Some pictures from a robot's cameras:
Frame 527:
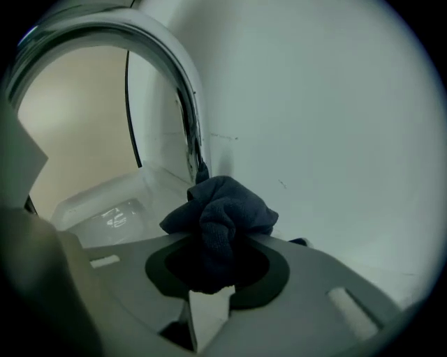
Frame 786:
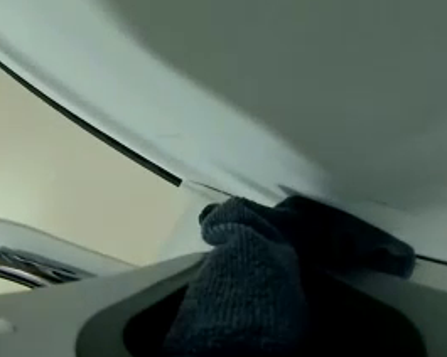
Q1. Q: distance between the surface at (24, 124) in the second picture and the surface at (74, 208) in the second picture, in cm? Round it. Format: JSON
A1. {"value_cm": 36}

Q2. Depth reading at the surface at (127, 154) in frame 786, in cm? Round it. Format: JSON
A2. {"value_cm": 87}

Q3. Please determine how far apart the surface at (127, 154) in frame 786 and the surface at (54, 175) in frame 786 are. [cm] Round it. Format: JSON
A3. {"value_cm": 28}

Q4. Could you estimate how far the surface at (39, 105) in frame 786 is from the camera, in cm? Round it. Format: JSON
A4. {"value_cm": 82}

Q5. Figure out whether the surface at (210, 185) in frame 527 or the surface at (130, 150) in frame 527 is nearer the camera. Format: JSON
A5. {"value": "surface at (210, 185) in frame 527"}

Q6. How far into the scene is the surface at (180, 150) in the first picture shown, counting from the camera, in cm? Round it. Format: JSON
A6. {"value_cm": 28}

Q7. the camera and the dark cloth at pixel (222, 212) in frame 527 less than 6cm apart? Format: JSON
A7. {"value": false}

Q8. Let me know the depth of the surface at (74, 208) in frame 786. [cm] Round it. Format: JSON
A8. {"value_cm": 86}

